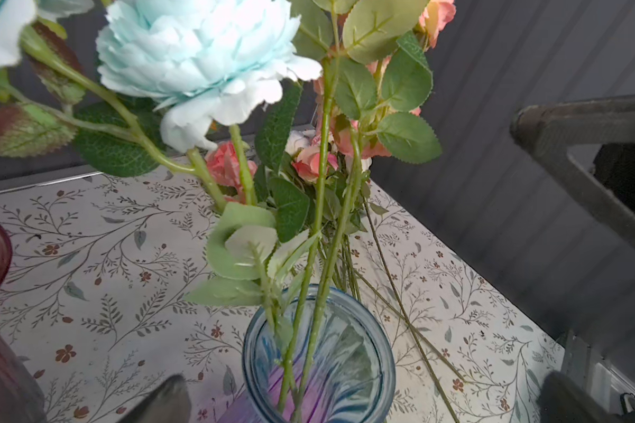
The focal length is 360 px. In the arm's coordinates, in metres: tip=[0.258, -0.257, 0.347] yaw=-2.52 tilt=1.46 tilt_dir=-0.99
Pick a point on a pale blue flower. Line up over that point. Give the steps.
Pale blue flower: at (196, 41)
Going straight down, the gripper lands: below the picture
Error right in the picture ~ -0.073 m
Error up in the picture ~ 0.071 m
Picture right, in the arm's axes = (cos(yaw), sin(yaw)) = (cos(-2.52), sin(-2.52)) = (-0.813, -0.582)
Picture up, in the arm's axes = (-sin(yaw), cos(yaw)) = (0.582, -0.813)
Move = error right * picture right + error up * picture up = -0.073 * (-0.813, -0.582) + 0.071 * (0.582, -0.813) = (0.101, -0.015) m
Target = tip + move = (0.258, -0.257) + (0.101, -0.015) = (0.359, -0.272) m
Length of the move = sqrt(0.101**2 + (-0.015)**2) = 0.102 m
Lined up before moving (within 0.02 m)? 0.102 >= 0.02, so no
